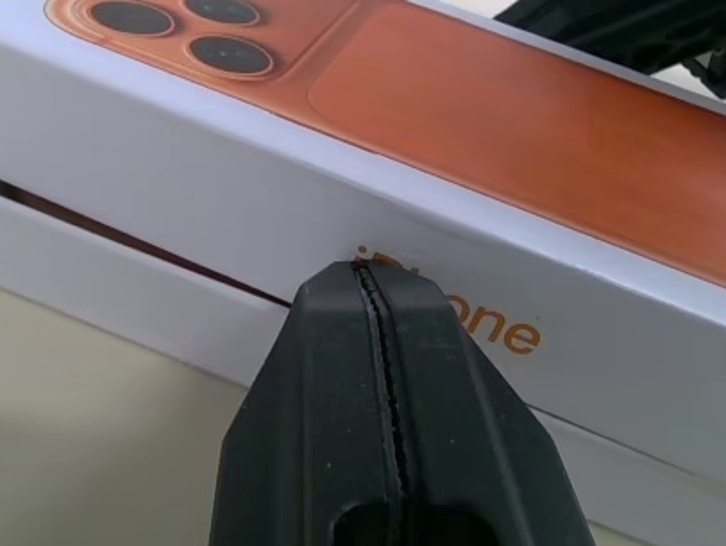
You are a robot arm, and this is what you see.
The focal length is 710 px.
Point to a white box. If something is missing from the image, reply 'can't see it'.
(79, 283)

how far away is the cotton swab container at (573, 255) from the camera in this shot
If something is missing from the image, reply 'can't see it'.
can't see it

